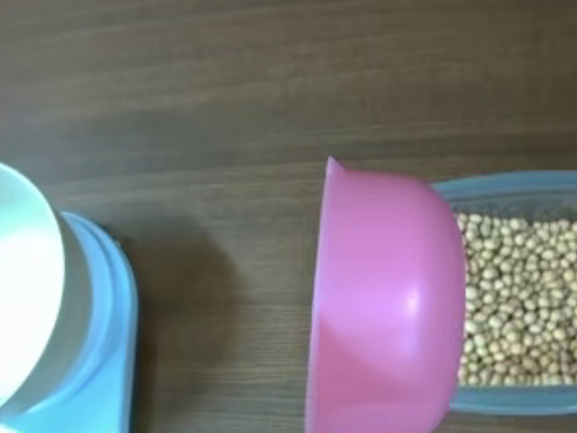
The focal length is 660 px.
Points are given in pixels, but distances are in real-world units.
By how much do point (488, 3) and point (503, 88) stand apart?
0.222ft

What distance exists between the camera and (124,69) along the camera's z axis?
1.743ft

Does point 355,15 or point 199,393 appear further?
point 355,15

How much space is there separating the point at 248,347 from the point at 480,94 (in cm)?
22.8

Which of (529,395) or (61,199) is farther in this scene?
(61,199)

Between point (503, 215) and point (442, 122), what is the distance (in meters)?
0.105

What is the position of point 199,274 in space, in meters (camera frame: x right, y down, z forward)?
(-0.060, 0.040, 0.451)

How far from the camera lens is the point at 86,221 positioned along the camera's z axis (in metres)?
0.465

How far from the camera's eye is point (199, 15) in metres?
0.529

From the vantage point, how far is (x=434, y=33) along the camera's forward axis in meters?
0.467

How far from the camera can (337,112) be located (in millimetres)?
466

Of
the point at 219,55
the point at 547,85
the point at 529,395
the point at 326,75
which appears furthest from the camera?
the point at 219,55

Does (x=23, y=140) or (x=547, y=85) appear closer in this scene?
(x=547, y=85)

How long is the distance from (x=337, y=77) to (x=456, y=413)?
245mm

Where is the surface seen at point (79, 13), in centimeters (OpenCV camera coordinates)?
(-17.2, -16.7, 56.4)

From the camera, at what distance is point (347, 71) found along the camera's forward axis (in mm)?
475

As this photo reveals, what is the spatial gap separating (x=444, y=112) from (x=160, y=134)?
0.207m

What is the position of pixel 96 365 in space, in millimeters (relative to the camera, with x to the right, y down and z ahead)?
(-122, 95, 415)

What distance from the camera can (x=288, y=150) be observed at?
0.466m

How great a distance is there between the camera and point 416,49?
46.6 centimetres

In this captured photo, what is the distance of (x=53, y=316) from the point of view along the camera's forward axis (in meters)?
0.349

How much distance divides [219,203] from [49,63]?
207 millimetres

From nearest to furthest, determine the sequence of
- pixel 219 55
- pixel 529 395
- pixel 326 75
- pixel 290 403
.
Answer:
pixel 529 395 → pixel 290 403 → pixel 326 75 → pixel 219 55
